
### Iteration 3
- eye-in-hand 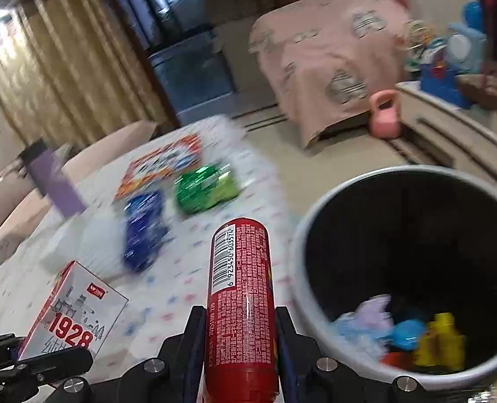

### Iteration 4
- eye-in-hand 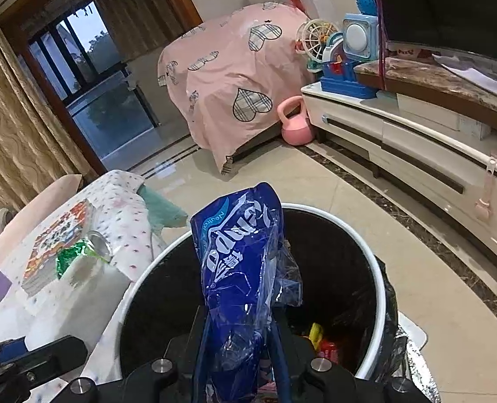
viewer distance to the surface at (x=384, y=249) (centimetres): 75.3
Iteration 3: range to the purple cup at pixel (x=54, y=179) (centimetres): 45.7
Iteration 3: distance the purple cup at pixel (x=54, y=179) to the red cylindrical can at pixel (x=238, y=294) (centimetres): 54.0
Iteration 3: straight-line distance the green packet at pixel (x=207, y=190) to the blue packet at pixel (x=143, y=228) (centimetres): 9.2
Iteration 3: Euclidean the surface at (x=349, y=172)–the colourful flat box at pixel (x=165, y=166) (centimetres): 95.5
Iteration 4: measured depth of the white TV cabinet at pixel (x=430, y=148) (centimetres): 63.6
